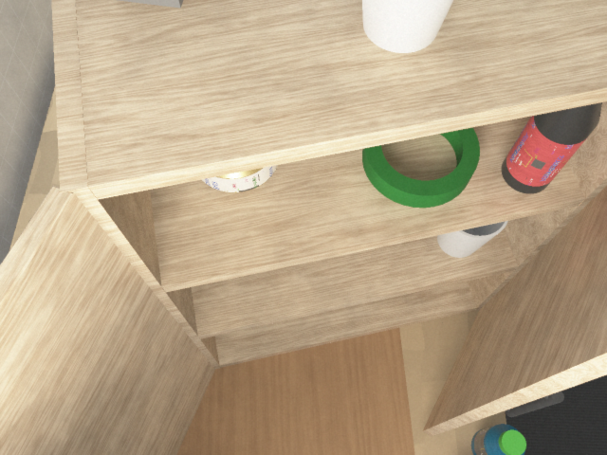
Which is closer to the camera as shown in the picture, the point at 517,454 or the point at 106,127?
the point at 106,127

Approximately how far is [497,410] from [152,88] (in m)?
0.407

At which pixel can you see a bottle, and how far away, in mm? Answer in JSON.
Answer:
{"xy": [547, 146], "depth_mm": 453}

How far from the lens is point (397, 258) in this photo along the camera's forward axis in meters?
0.686

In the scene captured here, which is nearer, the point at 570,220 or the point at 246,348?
the point at 570,220

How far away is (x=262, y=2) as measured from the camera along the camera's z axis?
378mm

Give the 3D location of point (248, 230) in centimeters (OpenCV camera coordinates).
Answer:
(-5.1, 0.3, 50.4)

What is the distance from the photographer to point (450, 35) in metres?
0.366

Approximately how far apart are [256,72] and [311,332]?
543 millimetres

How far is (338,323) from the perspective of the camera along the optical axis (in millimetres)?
835

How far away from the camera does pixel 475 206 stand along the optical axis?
514 mm

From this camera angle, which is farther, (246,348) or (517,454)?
(246,348)

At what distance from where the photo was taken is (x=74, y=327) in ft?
1.219

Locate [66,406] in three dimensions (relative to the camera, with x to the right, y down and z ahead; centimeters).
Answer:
(-17.2, 13.0, 40.0)

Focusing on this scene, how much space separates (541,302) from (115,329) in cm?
37.2

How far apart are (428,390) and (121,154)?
0.631 metres

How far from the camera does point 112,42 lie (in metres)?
0.364

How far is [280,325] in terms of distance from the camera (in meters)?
0.834
